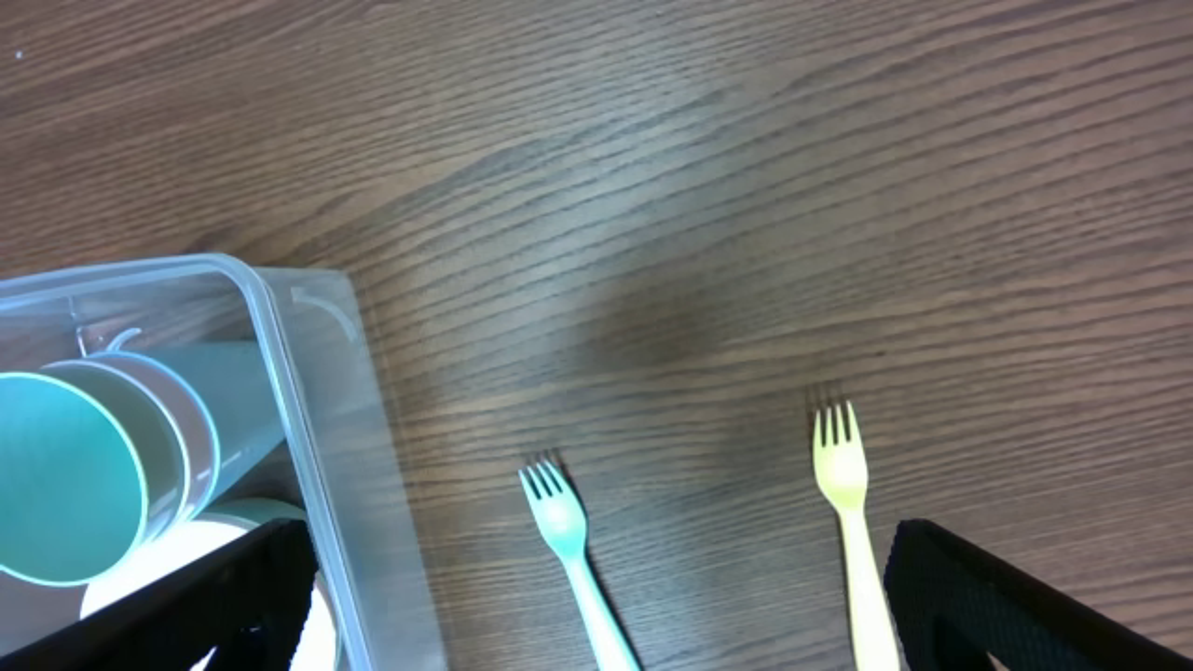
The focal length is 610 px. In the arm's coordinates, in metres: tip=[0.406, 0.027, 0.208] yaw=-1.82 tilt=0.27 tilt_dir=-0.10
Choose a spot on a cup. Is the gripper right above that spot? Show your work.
Cup: pixel (77, 494)
Going straight down, the gripper lands at: (611, 336)
Gap right in the image ≈ -0.187 m
Gap up in the image ≈ -0.043 m
Image right, in the arm's axes = (cos(yaw), sin(yaw)) = (cos(-1.82), sin(-1.82)) = (-0.247, -0.969)
Image up, in the arm's axes = (-sin(yaw), cos(yaw)) = (0.969, -0.247)
Move = gap right × image right + gap up × image up = -0.187 × (-0.247, -0.969) + (-0.043) × (0.969, -0.247) = (0.005, 0.192) m
Goal = tip + move = (0.406, 0.027) + (0.005, 0.192) = (0.411, 0.219) m
Length of the move = √(0.005² + 0.192²) = 0.192 m
Lined up (within 0.02 m)? 0.192 ≥ 0.02, so no
